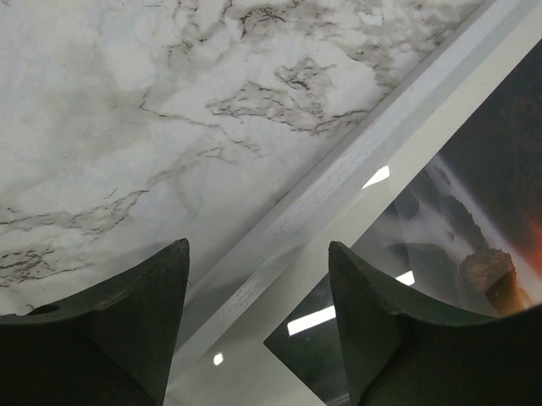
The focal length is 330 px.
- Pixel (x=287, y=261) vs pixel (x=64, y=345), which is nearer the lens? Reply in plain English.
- Pixel (x=64, y=345), it seems.
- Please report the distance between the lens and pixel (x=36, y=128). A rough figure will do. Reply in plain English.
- I'd estimate 146 mm.
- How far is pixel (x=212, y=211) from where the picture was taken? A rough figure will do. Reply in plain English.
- Depth: 167 mm.
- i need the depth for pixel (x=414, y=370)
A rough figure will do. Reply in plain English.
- Close to 61 mm.
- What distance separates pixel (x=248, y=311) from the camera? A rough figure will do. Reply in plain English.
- I'd estimate 165 mm.
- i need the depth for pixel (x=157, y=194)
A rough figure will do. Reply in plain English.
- Close to 159 mm.
